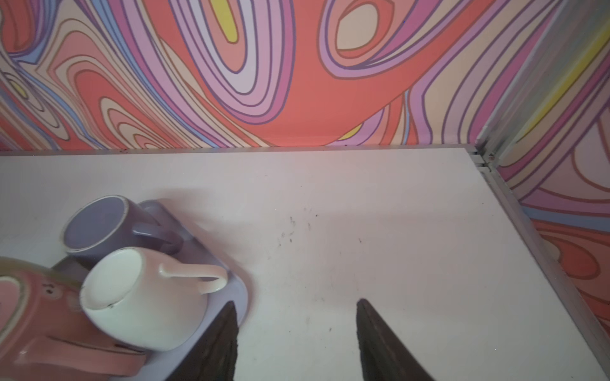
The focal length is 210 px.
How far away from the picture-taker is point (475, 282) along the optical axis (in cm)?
24.8

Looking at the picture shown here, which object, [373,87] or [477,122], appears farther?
[477,122]

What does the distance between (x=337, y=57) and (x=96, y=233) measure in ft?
1.287

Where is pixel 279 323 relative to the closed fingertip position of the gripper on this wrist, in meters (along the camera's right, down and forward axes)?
(-0.014, 0.092, 0.149)

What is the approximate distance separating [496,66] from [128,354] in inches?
22.67

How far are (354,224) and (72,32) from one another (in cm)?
54.8

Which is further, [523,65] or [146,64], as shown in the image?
[146,64]

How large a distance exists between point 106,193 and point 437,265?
560mm

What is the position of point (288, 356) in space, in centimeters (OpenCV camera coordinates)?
(-0.4, 16.4, 22.3)

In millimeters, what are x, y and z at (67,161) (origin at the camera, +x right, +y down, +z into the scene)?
(-514, -61, 487)

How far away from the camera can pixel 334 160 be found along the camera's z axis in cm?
39.9

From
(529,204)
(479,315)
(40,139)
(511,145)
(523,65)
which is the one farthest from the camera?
(40,139)

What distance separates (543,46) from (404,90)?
0.172 m

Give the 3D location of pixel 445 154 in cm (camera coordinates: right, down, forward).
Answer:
(27.2, -5.8, 37.8)

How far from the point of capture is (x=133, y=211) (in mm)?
261

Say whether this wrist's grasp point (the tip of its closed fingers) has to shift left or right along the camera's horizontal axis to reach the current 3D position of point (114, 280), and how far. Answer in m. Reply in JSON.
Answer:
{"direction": "left", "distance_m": 0.150}

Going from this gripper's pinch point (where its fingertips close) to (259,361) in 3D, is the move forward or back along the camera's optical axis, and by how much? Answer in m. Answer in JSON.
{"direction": "forward", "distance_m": 0.129}

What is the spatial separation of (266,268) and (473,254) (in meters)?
0.265

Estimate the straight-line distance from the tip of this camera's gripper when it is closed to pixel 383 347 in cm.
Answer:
4.1

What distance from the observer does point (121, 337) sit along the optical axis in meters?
0.189

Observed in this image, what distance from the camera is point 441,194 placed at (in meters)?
0.329

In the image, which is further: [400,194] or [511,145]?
[511,145]

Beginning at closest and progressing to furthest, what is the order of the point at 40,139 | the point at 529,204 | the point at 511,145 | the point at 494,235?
the point at 494,235
the point at 529,204
the point at 511,145
the point at 40,139

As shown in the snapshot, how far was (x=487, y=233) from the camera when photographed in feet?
0.931

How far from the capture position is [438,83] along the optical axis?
347 mm

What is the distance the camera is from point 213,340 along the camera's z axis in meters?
0.070

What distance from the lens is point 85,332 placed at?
7.37 inches
